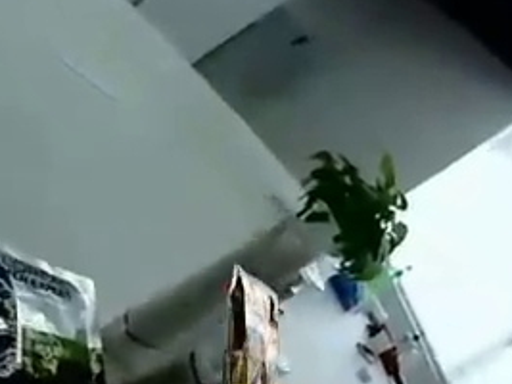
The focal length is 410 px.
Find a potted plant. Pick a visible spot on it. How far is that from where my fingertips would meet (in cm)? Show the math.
Where the fingertips would meet: at (201, 359), depth ≈ 12.4 cm
Potted plant: at (361, 208), depth ≈ 104.8 cm
Ahead = object depth − fingertip depth = 104.8 − 12.4 = 92.4 cm
Right of the fingertips ≈ 41.5 cm
Down from the fingertips ≈ -3.7 cm
Straight-line distance = √(ahead² + right² + down²) = √(92.4² + 41.5² + (-3.7)²) = 101.4 cm
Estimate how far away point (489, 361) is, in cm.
181.1
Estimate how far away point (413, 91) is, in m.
2.707
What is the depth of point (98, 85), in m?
0.574
